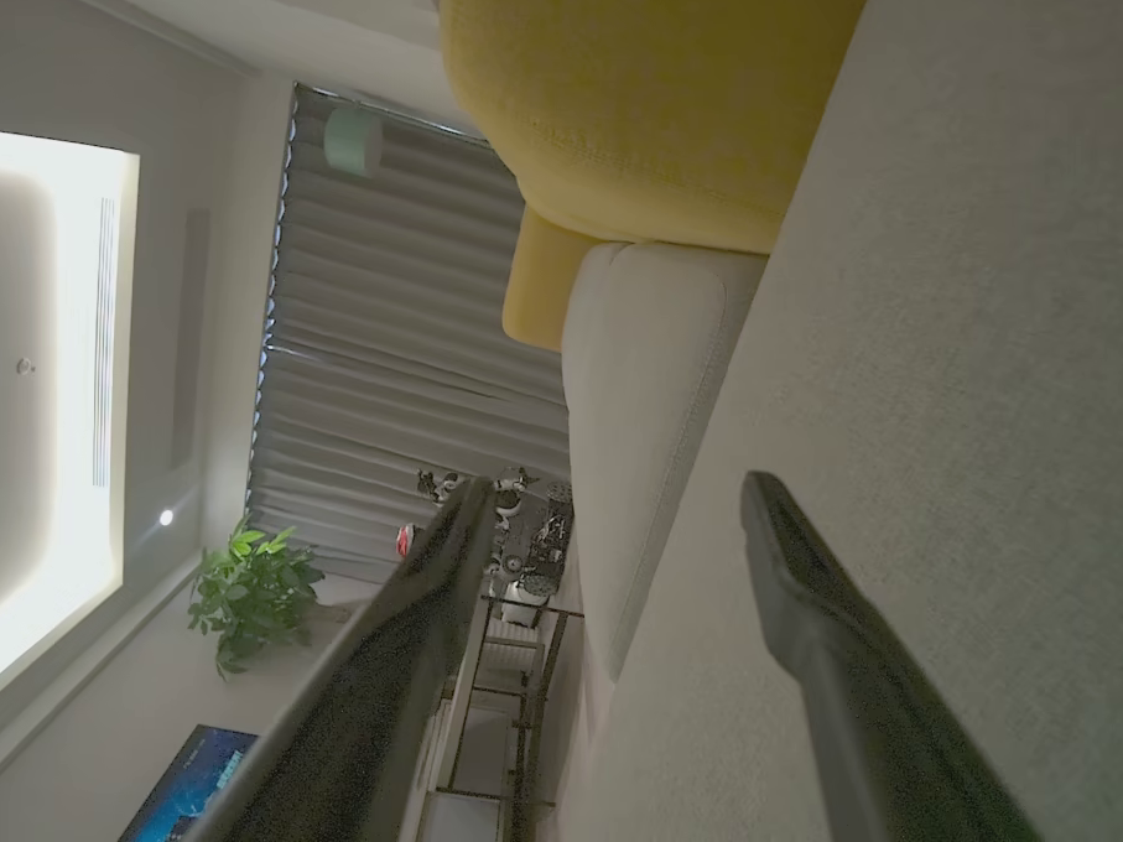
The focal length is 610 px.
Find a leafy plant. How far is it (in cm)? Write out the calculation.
Position in the image: (250, 590)
Endpoints: (200, 629), (311, 557)
Size in the image = √((311 - 200)² + (629 - 557)²) = 132 px
Actual size ≈ 73.4 cm
Distance from the camera = focal length · actual size / size in the image = 610 · 73.4 / 132 = 339.2 cm
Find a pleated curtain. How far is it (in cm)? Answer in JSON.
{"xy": [400, 358], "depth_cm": 383.3}
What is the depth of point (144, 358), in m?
3.101
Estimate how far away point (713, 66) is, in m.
0.500
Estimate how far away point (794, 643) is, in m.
0.081
